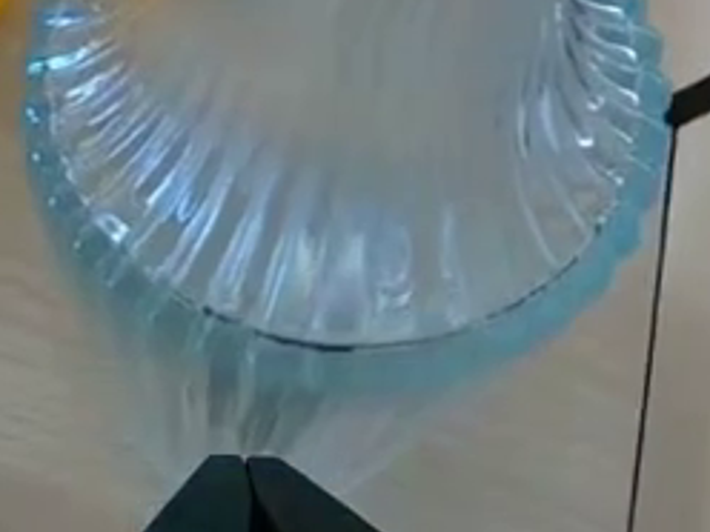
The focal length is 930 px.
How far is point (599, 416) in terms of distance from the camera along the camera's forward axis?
268mm

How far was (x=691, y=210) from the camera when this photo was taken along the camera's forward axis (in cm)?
30.6

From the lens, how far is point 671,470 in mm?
275

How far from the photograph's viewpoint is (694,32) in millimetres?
328

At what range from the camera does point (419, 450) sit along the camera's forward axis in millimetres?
235

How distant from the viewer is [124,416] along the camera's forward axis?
159 millimetres

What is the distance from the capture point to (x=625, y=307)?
282 mm

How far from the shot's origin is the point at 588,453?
26.3 centimetres
